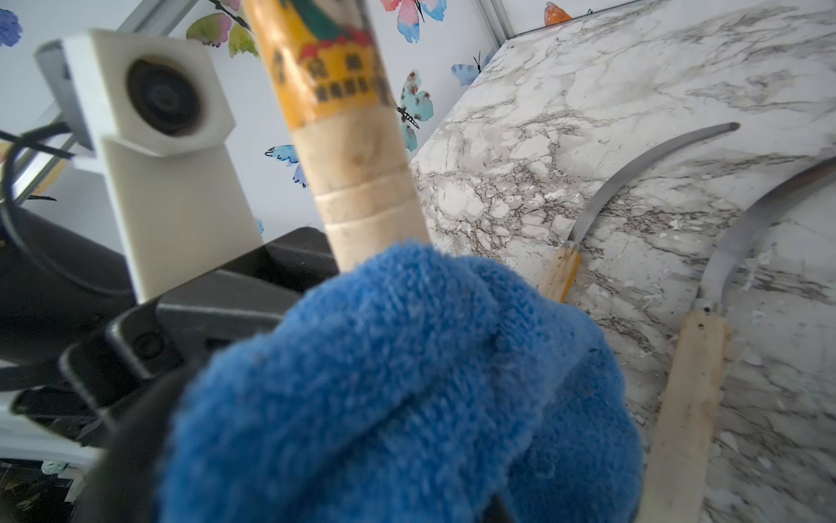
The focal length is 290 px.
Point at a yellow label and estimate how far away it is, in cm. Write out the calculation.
Pixel: (315, 39)
Endpoints: (267, 69), (371, 35)
Size in the image = √((371 - 267)² + (69 - 35)²) = 109 px
Actual size ≈ 1.9 cm
Depth = focal length × actual size / size in the image = 290 × 1.9 / 109 = 5.1 cm
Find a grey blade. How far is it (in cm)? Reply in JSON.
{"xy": [675, 144], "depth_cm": 26.9}
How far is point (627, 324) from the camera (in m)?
0.223
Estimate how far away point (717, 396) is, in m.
0.166
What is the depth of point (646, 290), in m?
0.227
